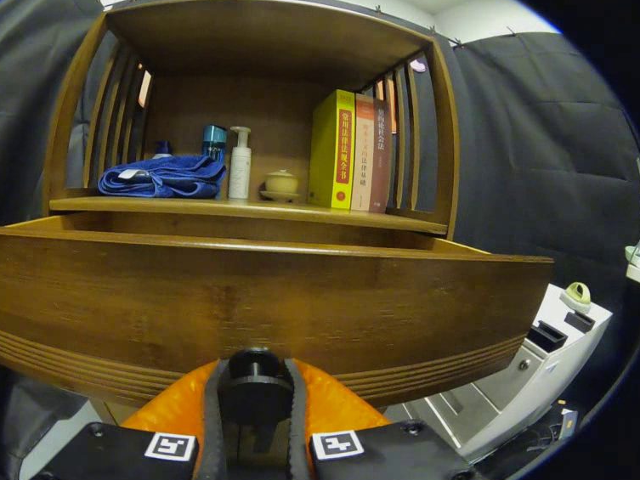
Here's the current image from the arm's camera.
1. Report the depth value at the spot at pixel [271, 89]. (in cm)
60 cm
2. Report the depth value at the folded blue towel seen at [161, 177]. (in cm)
34 cm
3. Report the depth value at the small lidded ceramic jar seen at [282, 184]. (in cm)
56 cm
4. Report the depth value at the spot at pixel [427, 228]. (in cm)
37 cm
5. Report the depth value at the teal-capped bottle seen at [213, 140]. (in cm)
52 cm
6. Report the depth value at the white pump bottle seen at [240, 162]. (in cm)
56 cm
